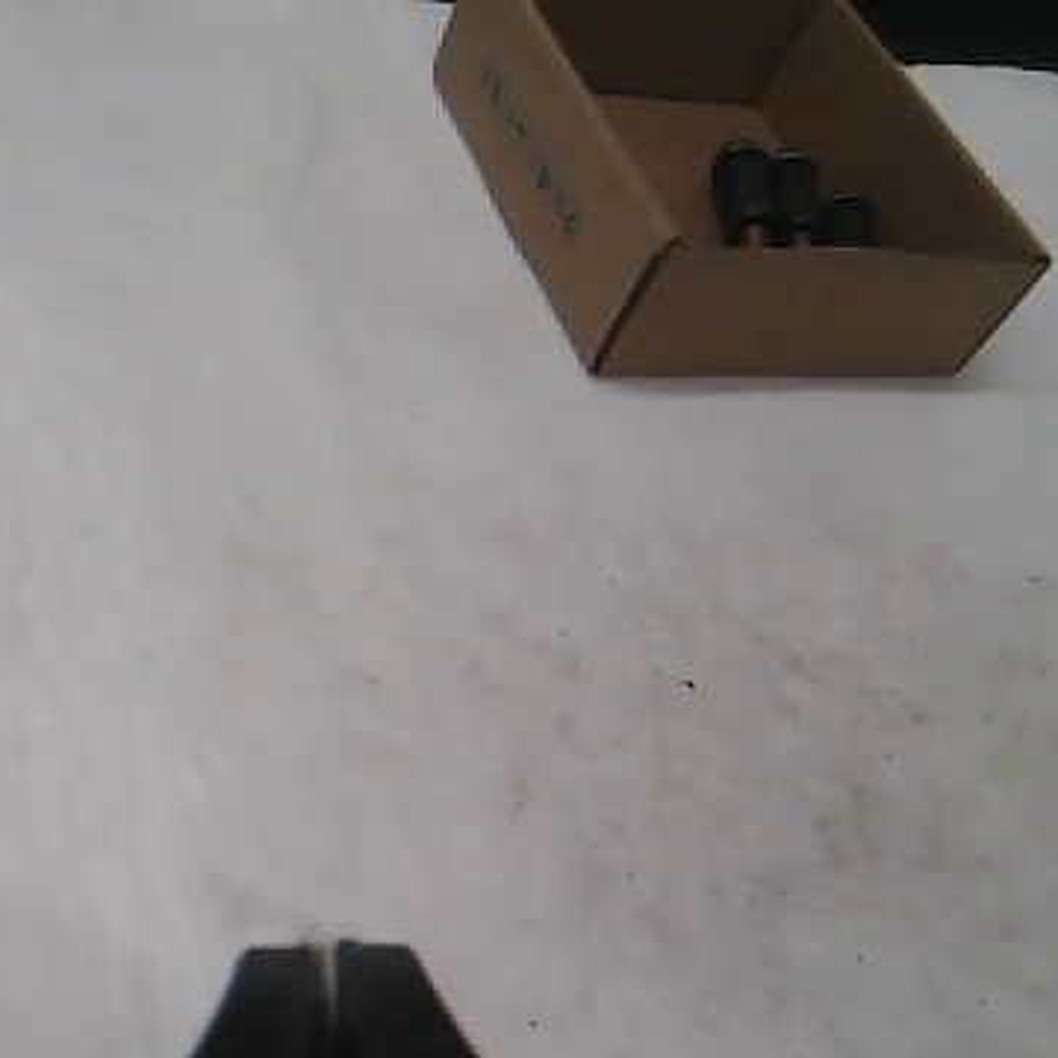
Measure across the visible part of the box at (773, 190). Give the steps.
Real size ≈ 16.1 cm
Edge pixels: (487, 190), (1000, 190)
Size in pixels = 1000 - 487 = 513 px
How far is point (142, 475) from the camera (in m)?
0.352
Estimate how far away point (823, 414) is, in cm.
44.8
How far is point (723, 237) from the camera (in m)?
0.490
